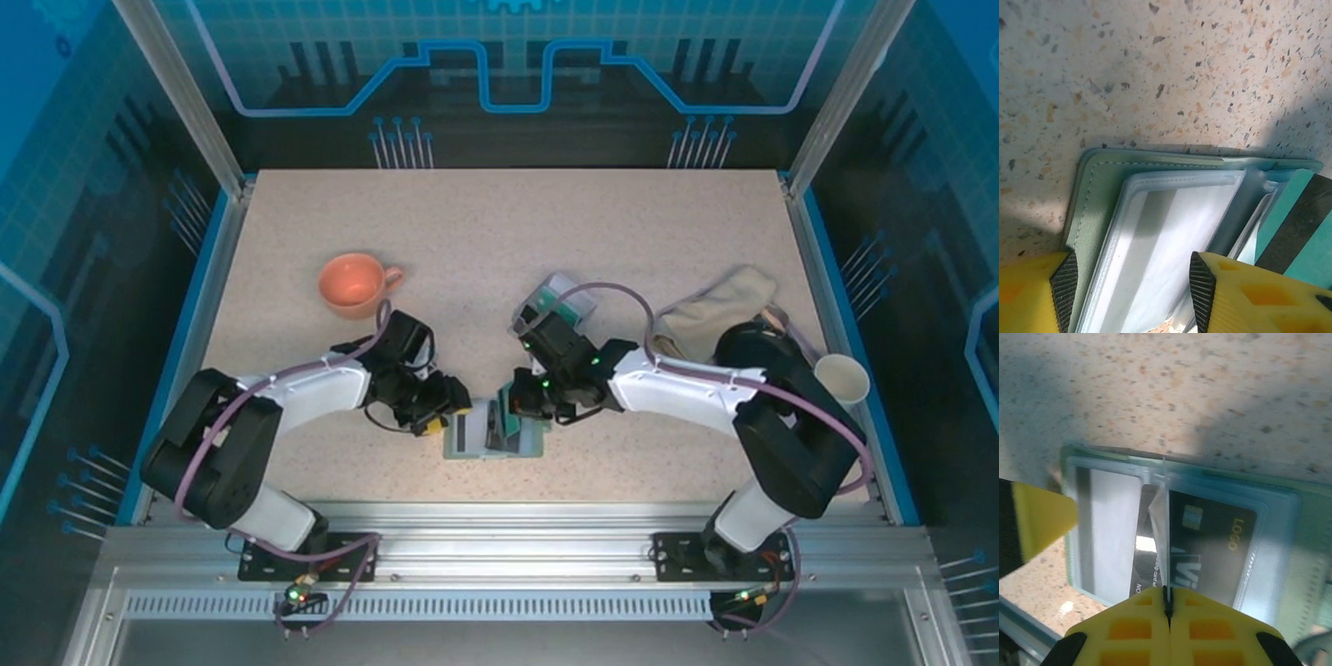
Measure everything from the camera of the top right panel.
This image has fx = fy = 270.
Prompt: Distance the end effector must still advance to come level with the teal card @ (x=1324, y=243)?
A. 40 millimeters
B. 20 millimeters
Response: B

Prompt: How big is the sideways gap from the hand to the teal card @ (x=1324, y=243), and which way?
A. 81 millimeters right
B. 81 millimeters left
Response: A

